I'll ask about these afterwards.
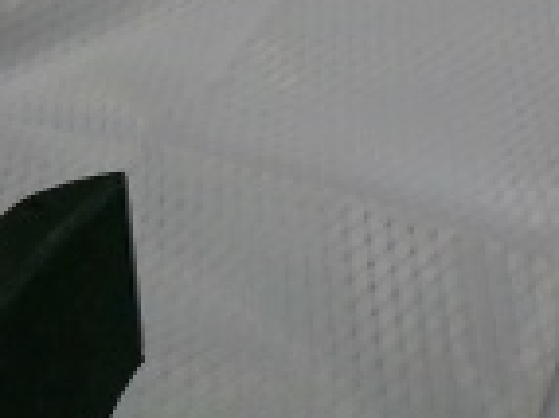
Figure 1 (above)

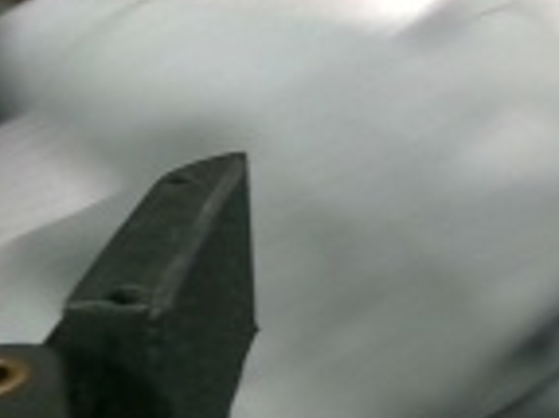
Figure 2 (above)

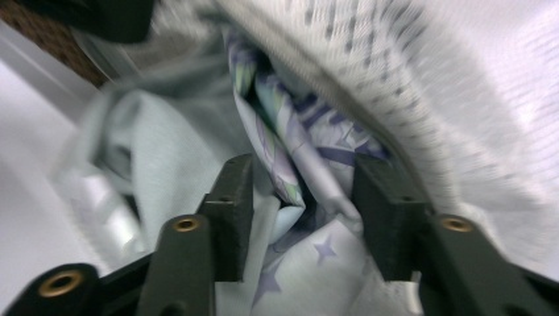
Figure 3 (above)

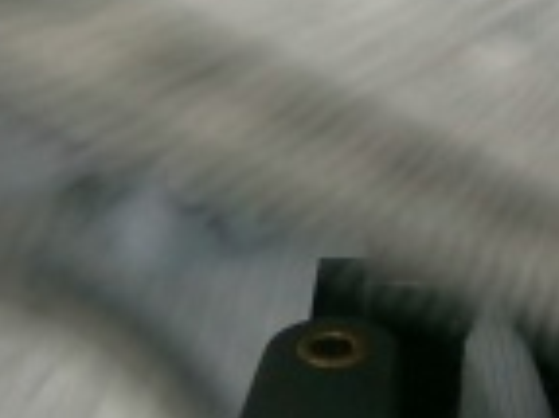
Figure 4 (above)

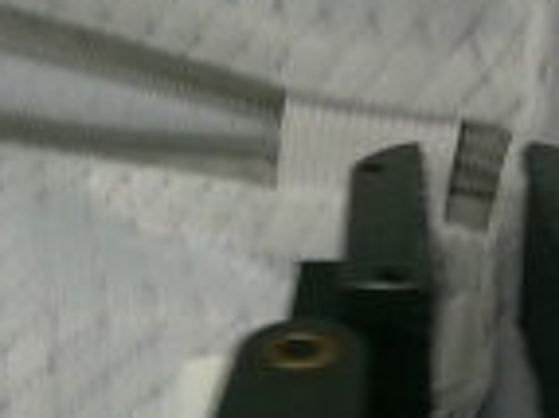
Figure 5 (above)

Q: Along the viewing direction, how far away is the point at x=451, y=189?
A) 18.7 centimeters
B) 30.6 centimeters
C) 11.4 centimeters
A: C
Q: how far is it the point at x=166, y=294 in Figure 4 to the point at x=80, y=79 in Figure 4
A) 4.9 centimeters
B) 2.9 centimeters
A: B
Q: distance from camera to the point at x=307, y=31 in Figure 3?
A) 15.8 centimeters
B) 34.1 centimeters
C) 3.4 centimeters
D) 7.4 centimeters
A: D
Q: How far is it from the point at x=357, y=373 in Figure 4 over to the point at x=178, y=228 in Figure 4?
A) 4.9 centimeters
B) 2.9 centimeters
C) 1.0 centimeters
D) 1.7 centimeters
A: A
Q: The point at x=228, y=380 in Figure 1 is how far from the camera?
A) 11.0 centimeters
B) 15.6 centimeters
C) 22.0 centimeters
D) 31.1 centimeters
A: C
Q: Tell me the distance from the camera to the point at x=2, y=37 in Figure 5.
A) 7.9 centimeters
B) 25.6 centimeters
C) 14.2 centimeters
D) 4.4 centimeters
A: C
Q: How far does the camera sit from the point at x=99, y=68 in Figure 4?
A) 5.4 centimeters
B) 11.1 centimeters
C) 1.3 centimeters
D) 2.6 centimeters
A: B
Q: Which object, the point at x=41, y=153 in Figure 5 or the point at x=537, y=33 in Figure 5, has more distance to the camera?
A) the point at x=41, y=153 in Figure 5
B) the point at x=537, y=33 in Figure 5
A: A
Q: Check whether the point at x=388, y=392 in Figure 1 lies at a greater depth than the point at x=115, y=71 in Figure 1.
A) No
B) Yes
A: A
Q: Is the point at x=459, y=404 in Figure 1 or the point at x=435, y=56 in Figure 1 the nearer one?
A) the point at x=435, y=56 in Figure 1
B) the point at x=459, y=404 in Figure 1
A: B
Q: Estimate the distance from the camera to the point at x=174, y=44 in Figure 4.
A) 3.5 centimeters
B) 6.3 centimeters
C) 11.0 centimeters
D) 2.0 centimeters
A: C
